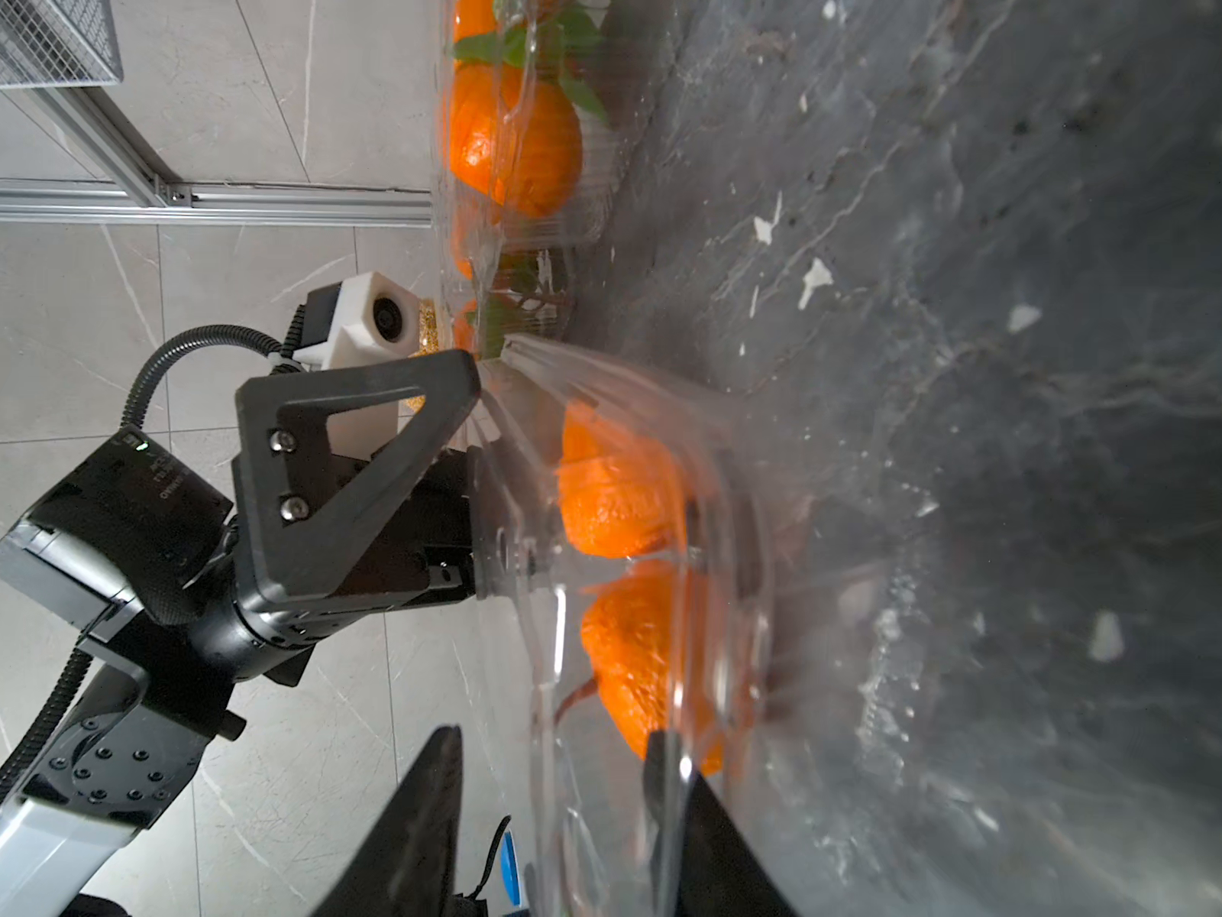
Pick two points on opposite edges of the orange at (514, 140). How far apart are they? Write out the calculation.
Physical size ≈ 5.1 cm
Edge pixels: (450, 137), (581, 145)
Apparent size = sqrt((581 - 450)^2 + (145 - 137)^2) = 131 px
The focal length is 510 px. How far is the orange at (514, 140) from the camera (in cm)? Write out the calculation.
Distance from the camera = focal length * physical size / apparent size = 510 * 5.1 / 131 = 19.9 cm
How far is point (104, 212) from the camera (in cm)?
66.4
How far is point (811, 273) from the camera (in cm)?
12.0
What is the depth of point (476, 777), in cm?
72.5
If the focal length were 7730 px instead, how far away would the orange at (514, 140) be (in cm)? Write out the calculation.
Distance from the camera = focal length * physical size / apparent size = 7730 * 5.1 / 131 = 300.9 cm
